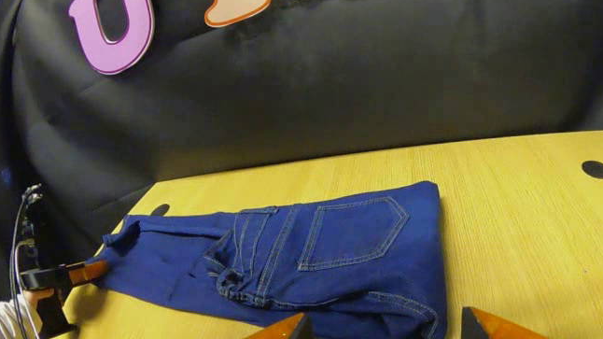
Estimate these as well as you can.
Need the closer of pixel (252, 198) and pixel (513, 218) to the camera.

pixel (513, 218)

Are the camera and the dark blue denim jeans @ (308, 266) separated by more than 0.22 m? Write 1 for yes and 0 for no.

1

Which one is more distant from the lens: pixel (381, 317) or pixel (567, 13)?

pixel (567, 13)

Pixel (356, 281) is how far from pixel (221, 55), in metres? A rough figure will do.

0.49

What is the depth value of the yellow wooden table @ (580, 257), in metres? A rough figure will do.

0.22

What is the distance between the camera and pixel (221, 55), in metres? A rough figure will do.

0.52

